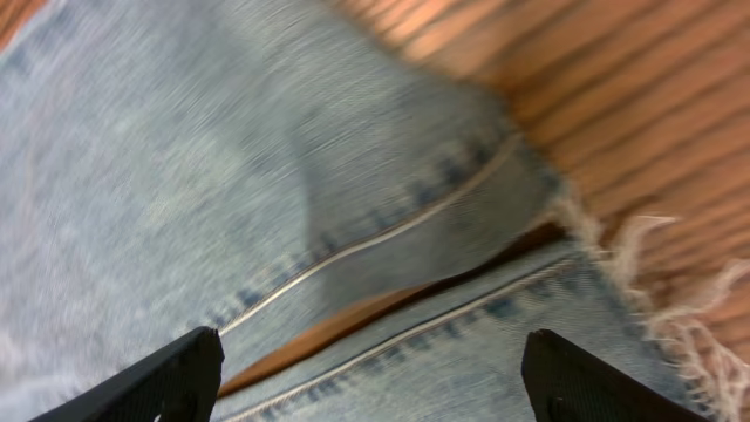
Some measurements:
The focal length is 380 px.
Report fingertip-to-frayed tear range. about 12.3 cm
